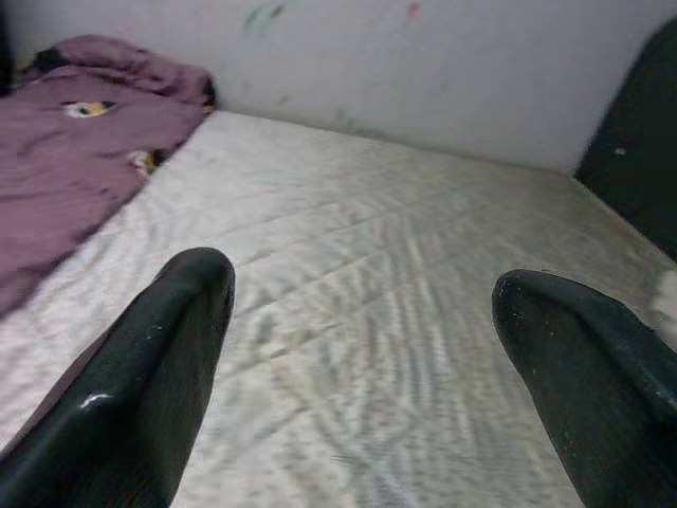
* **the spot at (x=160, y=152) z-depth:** 0.95 metres.
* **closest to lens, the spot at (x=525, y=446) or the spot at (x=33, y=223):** The spot at (x=525, y=446).
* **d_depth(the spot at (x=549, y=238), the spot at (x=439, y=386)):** 0.45 metres.
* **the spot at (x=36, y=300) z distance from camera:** 0.57 metres.
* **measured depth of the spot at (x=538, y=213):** 1.14 metres.
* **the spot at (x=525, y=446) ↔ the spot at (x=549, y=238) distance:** 0.63 metres.
